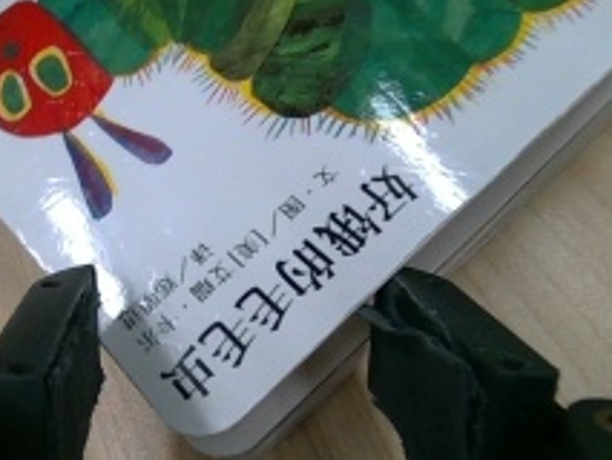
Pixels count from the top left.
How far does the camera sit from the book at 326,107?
113 millimetres.
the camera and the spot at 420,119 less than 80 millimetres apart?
No.
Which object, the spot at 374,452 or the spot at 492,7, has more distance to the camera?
The spot at 492,7.
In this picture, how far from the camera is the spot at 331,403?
121 millimetres.
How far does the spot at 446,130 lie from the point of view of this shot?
126 millimetres.
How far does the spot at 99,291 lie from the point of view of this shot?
99 millimetres.
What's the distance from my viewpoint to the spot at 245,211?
103 millimetres.
